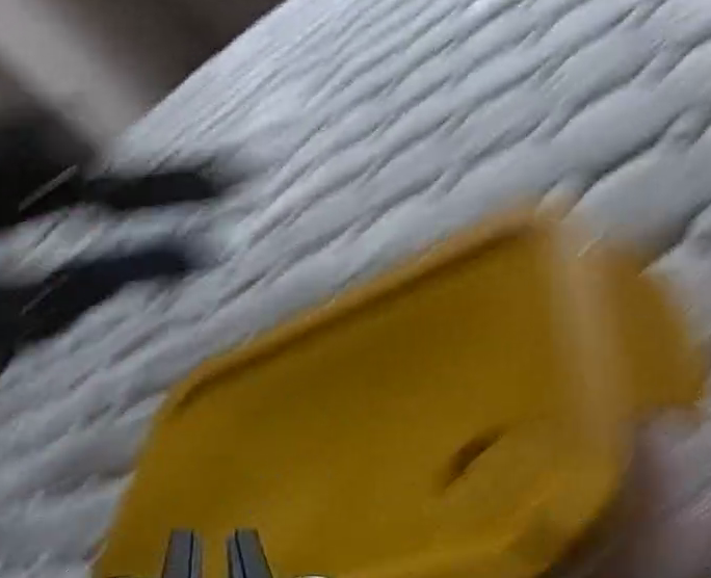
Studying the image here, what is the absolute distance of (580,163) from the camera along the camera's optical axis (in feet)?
1.200

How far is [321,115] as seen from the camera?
0.715m

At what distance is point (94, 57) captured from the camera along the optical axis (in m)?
1.918

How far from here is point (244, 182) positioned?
0.735 metres

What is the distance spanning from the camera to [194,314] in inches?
22.56

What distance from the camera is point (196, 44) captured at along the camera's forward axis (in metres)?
2.287

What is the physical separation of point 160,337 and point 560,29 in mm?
375

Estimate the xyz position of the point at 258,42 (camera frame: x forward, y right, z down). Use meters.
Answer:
(1.284, -0.154, -0.425)

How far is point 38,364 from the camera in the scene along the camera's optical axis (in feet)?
2.645

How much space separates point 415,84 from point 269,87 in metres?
0.404

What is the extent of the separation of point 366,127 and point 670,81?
0.962 feet

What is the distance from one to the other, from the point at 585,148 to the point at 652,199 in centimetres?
6.9

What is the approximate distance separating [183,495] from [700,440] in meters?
0.163

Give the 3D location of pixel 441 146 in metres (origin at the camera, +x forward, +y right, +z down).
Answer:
(0.486, 0.056, -0.090)

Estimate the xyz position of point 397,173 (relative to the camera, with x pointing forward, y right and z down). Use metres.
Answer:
(0.504, 0.029, -0.075)

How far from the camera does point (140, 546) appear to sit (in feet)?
0.731

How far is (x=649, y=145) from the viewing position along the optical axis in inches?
13.27
